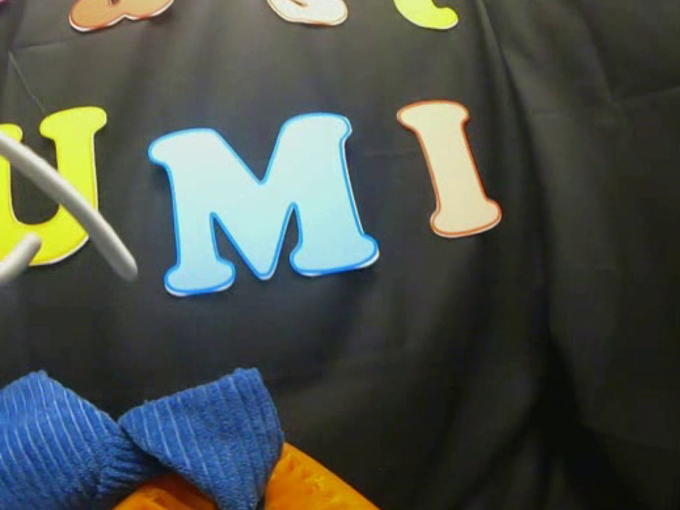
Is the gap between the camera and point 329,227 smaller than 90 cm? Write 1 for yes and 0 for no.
1
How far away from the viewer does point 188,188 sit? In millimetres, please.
Estimated at 637 mm.
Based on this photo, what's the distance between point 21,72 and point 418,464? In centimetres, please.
approx 118.5 cm
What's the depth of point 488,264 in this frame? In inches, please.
Close to 32.5 in.
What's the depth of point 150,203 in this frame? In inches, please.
Approximately 24.4 in.
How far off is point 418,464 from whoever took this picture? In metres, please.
Point 418,464 sits about 0.755 m away.
